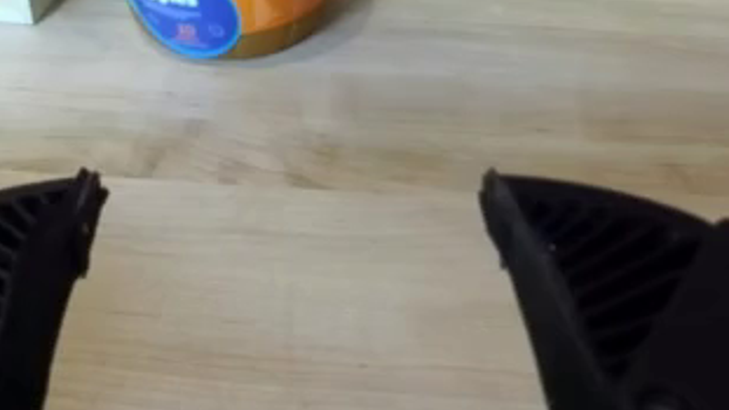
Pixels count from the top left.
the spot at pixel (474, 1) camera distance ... 52.1 cm
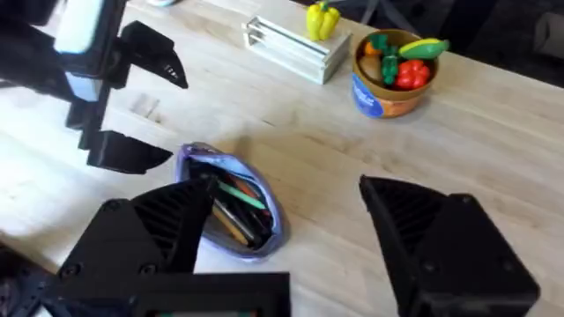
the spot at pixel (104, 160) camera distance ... 34.6 cm
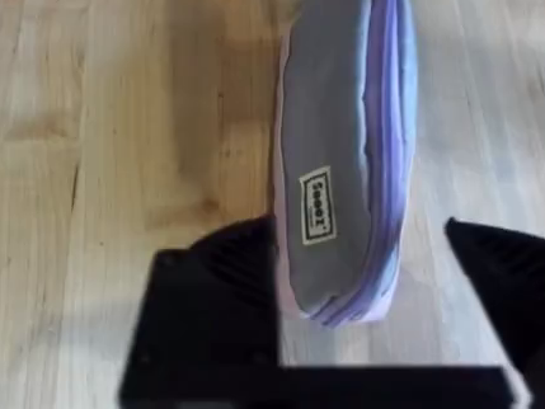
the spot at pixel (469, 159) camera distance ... 32.9 cm
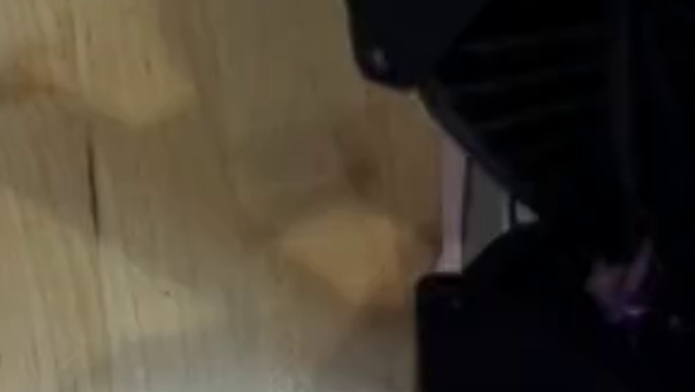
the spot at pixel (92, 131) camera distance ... 28.6 cm
